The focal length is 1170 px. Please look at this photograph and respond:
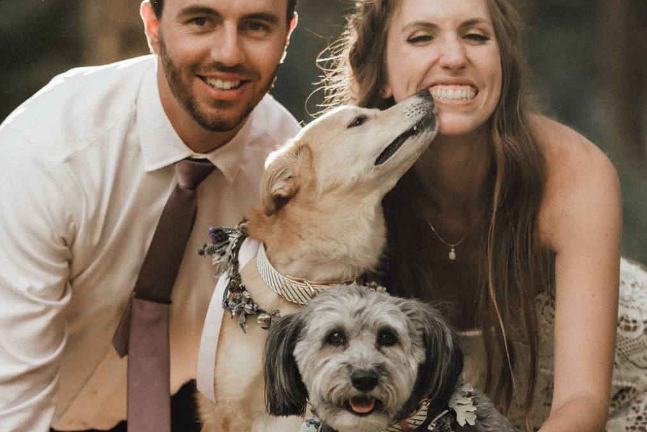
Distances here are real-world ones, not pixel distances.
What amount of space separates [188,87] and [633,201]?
1147 cm

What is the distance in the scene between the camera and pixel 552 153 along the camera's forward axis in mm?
3309

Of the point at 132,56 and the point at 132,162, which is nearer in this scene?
the point at 132,162

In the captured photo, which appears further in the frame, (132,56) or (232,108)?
(132,56)

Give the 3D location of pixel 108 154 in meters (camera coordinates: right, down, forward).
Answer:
(-0.60, -0.17, 3.34)

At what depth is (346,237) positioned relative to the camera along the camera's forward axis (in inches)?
121

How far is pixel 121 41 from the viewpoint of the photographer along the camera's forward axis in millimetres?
6338

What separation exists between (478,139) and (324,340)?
1.10 meters

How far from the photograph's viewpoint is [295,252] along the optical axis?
3071mm

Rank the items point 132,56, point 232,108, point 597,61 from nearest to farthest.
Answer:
point 232,108 → point 132,56 → point 597,61

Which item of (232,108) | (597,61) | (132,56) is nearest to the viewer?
(232,108)

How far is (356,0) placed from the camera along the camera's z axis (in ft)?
11.9

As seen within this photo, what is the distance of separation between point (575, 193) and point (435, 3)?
0.65 meters

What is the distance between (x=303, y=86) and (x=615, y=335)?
1090 centimetres

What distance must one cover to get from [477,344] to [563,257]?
1.13 feet

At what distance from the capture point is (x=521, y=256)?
10.8 feet

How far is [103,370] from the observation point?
3.68 meters

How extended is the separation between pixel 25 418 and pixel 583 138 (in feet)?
5.76

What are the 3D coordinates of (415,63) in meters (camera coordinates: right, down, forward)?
(0.25, -0.42, 3.20)

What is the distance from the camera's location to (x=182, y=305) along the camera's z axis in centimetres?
350

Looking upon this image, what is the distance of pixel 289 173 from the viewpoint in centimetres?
308

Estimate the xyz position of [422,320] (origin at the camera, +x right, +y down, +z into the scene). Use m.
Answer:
(0.21, 0.22, 2.49)
